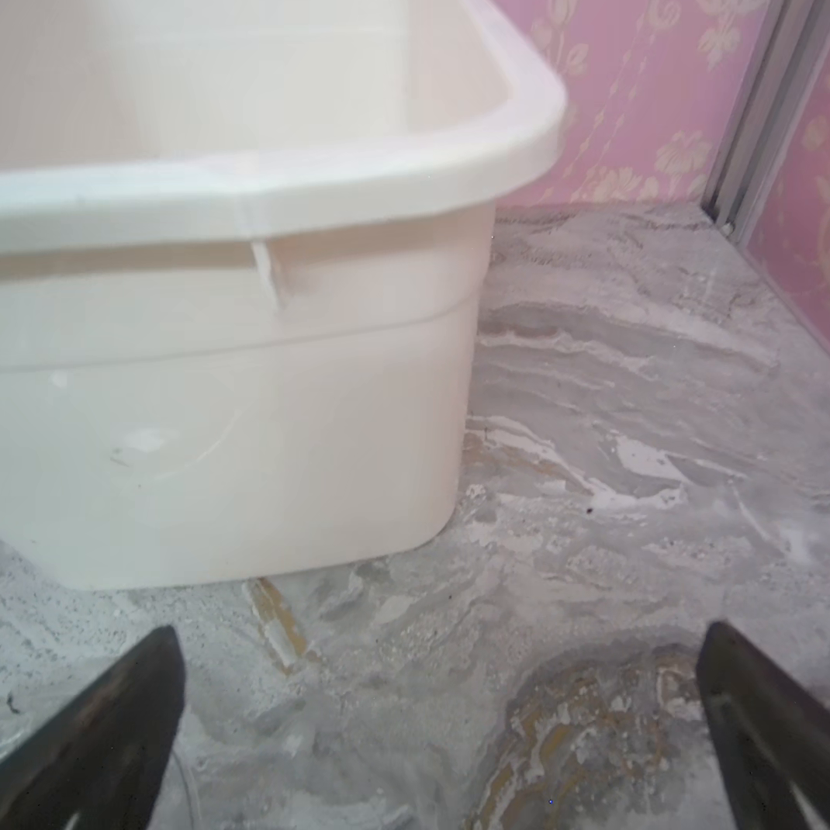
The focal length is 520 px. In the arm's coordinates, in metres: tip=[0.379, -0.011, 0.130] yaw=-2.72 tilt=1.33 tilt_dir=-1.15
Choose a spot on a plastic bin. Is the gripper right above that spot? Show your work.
Plastic bin: pixel (94, 202)
Going straight down, the gripper lands at: (439, 812)
Offset right in the picture ≈ -0.058 m
Offset up in the picture ≈ 0.048 m
Picture right, in the arm's axes = (cos(yaw), sin(yaw)) = (cos(-2.72), sin(-2.72)) = (-0.912, -0.409)
Picture up, in the arm's axes = (-sin(yaw), cos(yaw)) = (0.409, -0.912)
Move = offset right * picture right + offset up * picture up = -0.058 * (-0.912, -0.409) + 0.048 * (0.409, -0.912) = (0.073, -0.020) m
Target = tip + move = (0.379, -0.011) + (0.073, -0.020) = (0.452, -0.031) m
Distance to move = sqrt(0.073^2 + (-0.020)^2) = 0.076 m
Lined up (within 0.02 m)? 0.076 >= 0.02, so no
